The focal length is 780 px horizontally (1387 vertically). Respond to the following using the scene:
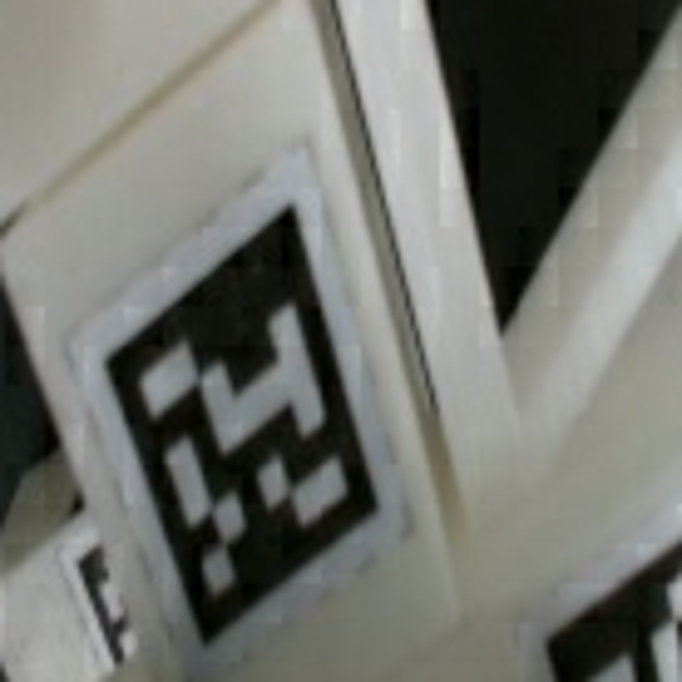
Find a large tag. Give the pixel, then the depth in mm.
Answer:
(239, 427), 75 mm

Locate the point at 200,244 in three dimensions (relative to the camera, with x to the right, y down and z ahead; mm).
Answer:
(-13, -5, 71)

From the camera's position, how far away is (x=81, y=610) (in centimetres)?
15.4

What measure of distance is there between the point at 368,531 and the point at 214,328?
19 millimetres

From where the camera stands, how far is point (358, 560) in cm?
7.8

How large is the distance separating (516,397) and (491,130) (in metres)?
0.097

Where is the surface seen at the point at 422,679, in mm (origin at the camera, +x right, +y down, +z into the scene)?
(8, 20, 81)

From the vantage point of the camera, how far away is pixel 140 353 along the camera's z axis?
0.073m

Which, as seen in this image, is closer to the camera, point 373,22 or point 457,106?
point 373,22

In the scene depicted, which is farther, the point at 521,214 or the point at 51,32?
the point at 521,214

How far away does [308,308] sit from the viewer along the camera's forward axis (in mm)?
72

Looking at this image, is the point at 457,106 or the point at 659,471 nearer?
the point at 659,471

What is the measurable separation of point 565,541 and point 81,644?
111mm

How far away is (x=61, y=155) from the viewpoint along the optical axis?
68 mm

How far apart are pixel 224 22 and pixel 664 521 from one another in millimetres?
47

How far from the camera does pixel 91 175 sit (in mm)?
69

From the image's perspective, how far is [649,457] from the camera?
75 mm

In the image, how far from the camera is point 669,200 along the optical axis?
78mm
